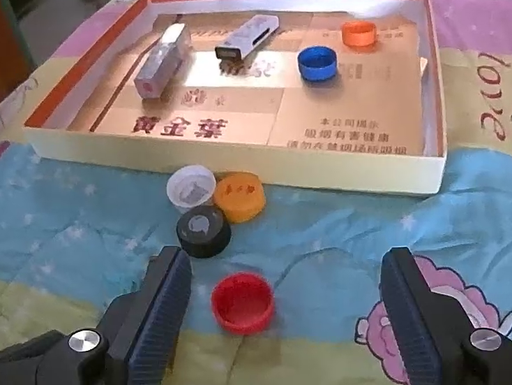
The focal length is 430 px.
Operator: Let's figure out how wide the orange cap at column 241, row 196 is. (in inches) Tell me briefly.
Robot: About 1.1 in across.
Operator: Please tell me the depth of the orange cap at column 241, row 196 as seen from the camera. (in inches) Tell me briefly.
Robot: 9.7 in.
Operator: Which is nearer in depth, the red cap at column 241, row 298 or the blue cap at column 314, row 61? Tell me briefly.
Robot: It's the red cap.
